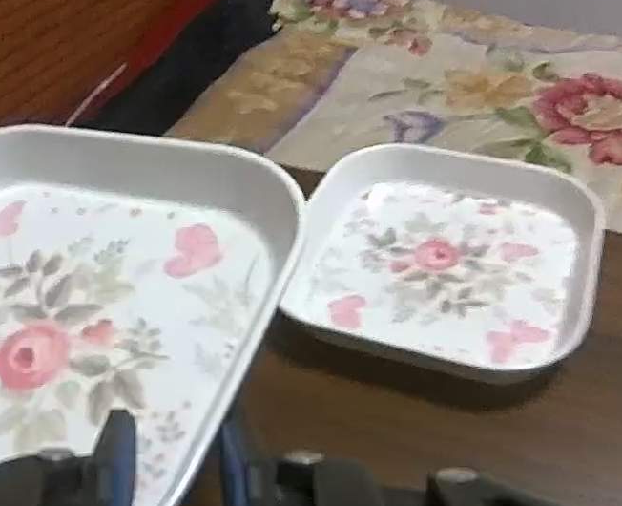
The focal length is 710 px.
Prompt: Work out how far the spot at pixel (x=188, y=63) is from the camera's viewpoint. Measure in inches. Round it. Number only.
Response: 41

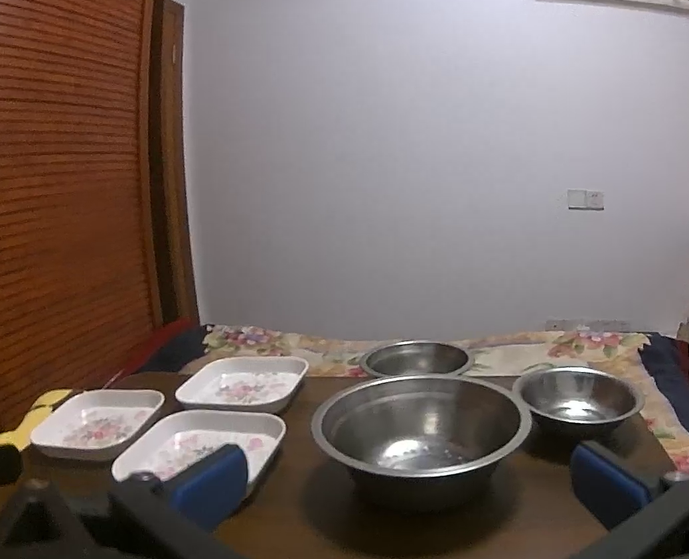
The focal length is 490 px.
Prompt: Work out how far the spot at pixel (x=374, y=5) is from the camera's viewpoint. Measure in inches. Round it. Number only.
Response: 83

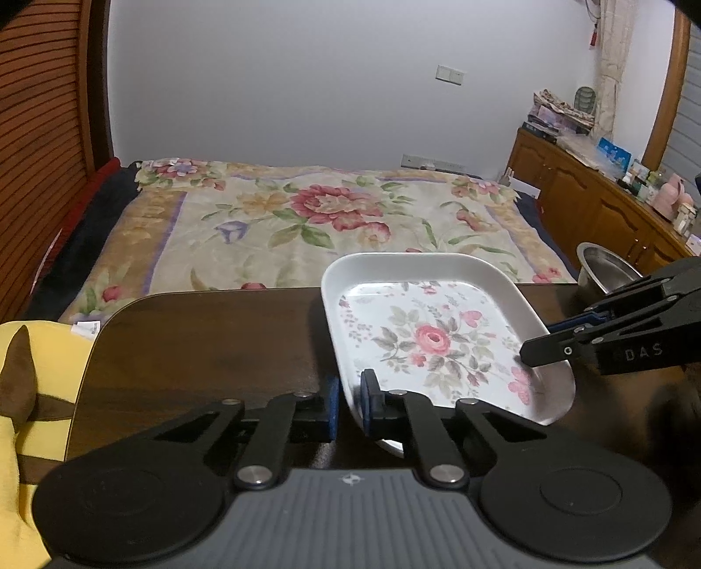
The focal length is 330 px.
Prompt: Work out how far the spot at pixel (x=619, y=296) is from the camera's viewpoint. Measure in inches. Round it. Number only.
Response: 7

